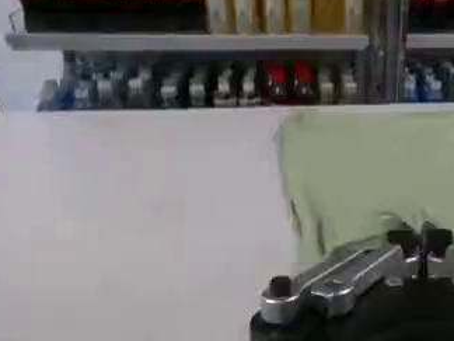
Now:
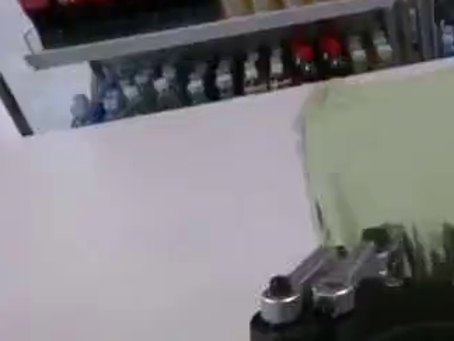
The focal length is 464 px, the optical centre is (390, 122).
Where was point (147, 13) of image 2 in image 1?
[136, 16]
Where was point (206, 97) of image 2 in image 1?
[178, 103]
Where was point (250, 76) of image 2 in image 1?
[222, 90]
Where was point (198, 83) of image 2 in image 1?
[171, 88]
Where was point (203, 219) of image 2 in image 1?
[193, 197]
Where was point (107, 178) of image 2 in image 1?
[109, 156]
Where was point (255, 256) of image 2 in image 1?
[235, 228]
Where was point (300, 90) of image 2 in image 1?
[278, 110]
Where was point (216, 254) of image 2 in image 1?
[203, 223]
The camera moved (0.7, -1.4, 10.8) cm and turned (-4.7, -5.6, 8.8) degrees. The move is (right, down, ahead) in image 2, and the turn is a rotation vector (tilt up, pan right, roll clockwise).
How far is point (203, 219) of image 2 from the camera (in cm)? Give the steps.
Same point in image 1: (193, 197)
Lens distortion: small
Without the rotation = (193, 197) rotated by (4.7, 5.6, -8.8) degrees = (257, 181)
Disparity in x = 257 − 203 = 54 px
Pixels from centre = 257 − 390 = -133 px
Depth = (focal length × move right − pixels from centre × move ahead) / disparity = (464 × 0.7 − (-133) × 10.8) / 54 = (324.8 − (-1436.4)) / 54 = 1761.2 / 54 = 32.6 cm
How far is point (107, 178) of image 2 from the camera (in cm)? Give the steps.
Same point in image 1: (109, 156)
Lens distortion: small
Without the rotation = (109, 156) rotated by (4.7, 5.6, -8.8) degrees = (174, 154)
Disparity in x = 174 − 107 = 67 px
Pixels from centre = 174 − 390 = -216 px
Depth = (focal length × move right − pixels from centre × move ahead) / disparity = (464 × 0.7 − (-216) × 10.8) / 67 = (324.8 − (-2332.8)) / 67 = 2657.6 / 67 = 39.7 cm
